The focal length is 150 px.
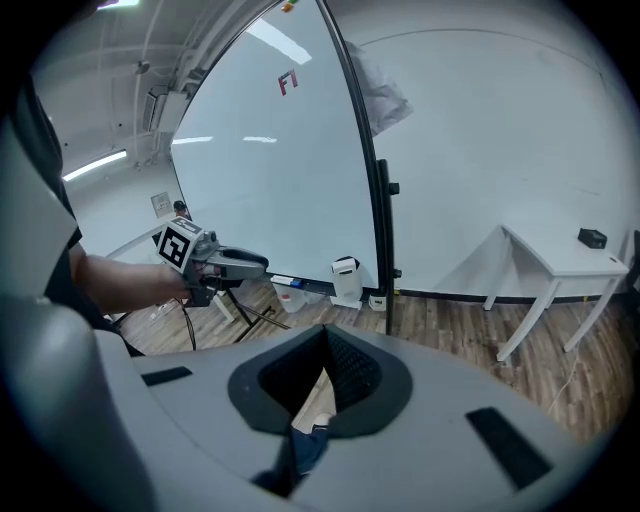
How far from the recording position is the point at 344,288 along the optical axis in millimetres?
376

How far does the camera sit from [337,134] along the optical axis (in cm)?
26.3

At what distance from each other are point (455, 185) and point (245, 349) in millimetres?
1260

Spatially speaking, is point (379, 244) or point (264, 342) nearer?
point (264, 342)

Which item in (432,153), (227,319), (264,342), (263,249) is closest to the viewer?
(264,342)

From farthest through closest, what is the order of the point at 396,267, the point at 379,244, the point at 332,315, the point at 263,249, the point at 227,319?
1. the point at 227,319
2. the point at 332,315
3. the point at 396,267
4. the point at 263,249
5. the point at 379,244

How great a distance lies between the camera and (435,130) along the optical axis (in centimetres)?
65.9

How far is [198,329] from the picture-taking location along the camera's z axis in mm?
1537

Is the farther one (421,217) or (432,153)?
(421,217)

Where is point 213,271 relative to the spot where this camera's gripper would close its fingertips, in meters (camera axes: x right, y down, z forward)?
(-0.180, -0.020, 0.118)

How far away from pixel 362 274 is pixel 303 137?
1.220ft

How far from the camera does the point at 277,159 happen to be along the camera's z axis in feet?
1.154

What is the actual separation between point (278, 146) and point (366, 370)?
0.448 m

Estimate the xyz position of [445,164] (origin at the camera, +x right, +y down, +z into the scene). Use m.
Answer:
(0.798, -0.572, 0.734)

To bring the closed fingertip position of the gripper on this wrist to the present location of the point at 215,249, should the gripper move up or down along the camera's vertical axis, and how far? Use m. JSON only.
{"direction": "up", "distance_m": 0.058}

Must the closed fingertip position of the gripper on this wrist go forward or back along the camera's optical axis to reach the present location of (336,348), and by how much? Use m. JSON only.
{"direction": "back", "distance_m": 0.019}

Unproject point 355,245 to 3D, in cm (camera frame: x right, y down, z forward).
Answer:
(8.2, -1.7, 37.1)

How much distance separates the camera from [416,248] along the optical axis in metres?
1.112

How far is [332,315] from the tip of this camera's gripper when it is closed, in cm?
142.8

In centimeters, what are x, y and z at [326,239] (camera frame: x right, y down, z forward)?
(1.0, -3.5, 40.2)

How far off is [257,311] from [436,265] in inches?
76.56

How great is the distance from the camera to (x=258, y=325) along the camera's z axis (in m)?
1.447

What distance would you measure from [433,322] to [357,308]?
2.302ft

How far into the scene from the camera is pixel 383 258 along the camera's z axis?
0.347m

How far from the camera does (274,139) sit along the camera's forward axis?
32.6cm

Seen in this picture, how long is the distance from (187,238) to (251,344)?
218 millimetres

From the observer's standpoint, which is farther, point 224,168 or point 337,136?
point 224,168
